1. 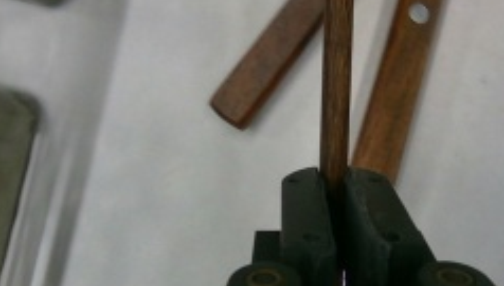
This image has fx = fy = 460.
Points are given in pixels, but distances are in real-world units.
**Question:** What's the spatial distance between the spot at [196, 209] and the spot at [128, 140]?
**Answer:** approx. 3.7 cm

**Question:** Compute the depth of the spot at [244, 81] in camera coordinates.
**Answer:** approx. 16.1 cm

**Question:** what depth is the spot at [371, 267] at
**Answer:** approx. 7.2 cm

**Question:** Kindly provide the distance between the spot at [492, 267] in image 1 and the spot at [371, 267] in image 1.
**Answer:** approx. 10.1 cm

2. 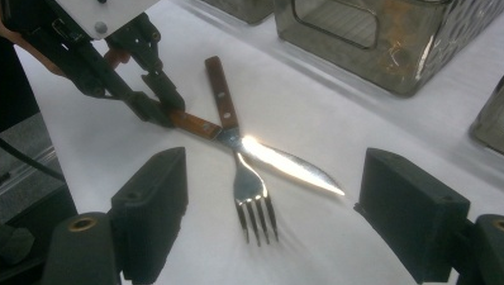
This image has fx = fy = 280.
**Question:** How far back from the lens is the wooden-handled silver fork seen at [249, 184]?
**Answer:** approx. 19.3 cm

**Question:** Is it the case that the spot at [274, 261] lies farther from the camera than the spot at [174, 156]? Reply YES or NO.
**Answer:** YES

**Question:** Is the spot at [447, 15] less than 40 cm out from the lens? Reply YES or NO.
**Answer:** YES

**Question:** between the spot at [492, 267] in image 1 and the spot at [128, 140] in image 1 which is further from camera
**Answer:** the spot at [128, 140] in image 1

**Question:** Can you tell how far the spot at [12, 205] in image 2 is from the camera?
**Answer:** approx. 107.0 cm

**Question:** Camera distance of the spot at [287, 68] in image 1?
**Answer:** approx. 16.2 cm

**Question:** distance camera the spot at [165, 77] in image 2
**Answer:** approx. 23.4 cm

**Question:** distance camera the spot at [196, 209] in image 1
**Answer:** approx. 17.4 cm

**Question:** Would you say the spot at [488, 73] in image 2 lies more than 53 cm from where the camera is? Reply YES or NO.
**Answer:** NO

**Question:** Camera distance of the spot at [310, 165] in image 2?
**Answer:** approx. 19.7 cm

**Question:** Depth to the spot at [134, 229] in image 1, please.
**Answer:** approx. 18.0 cm

